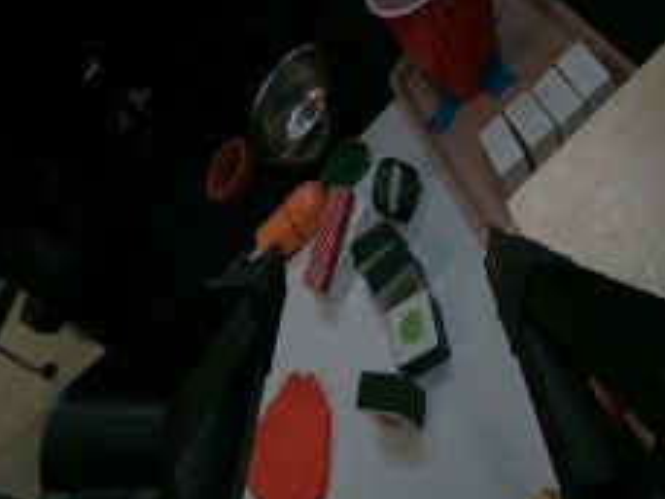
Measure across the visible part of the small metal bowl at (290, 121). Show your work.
Actual size ≈ 12.4 cm
Edges: (288, 56), (288, 164)
Apparent size = 164 − 56 = 108 px
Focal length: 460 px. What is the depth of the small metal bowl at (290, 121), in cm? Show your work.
Depth = focal length × actual size ÷ apparent size = 460 × 12.4 ÷ 108 = 52.8 cm
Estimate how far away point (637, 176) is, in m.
0.205
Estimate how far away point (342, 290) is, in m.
0.410
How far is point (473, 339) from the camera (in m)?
0.331
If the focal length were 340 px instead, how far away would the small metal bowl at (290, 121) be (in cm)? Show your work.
Depth = focal length × actual size ÷ apparent size = 340 × 12.4 ÷ 108 = 39.0 cm
